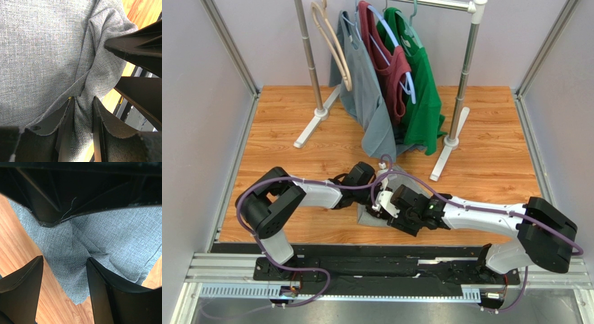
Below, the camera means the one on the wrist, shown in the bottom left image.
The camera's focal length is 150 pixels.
the napkin at [125, 232] sideways correction (centimetres; use signs: + is right) = 7.1
end effector approach offset of the napkin at [125, 232] (centimetres) = 3.4
